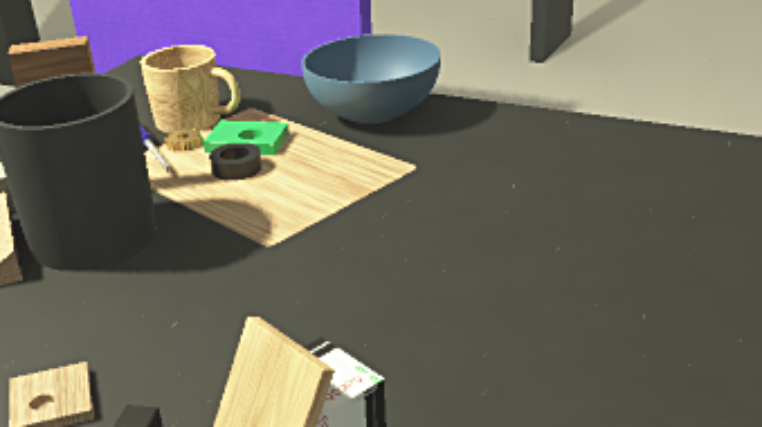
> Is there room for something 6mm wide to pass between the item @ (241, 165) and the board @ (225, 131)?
yes
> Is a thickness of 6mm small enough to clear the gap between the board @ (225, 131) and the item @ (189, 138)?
yes
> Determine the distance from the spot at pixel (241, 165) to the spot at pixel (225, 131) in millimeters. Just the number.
101
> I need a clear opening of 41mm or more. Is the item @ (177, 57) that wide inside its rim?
yes
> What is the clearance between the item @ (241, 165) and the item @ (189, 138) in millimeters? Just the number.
52
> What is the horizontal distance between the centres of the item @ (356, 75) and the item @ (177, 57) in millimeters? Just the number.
226
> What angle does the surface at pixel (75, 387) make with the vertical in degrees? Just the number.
89
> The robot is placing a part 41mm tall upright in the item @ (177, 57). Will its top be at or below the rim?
yes
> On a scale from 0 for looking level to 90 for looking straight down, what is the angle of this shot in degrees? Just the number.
29
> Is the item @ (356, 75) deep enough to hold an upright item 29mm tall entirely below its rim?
yes
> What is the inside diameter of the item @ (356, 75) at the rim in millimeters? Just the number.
153
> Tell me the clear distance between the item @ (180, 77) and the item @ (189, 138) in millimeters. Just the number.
11
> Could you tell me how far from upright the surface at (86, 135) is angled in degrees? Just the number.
0
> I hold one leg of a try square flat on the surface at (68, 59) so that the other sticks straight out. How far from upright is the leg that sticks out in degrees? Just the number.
89
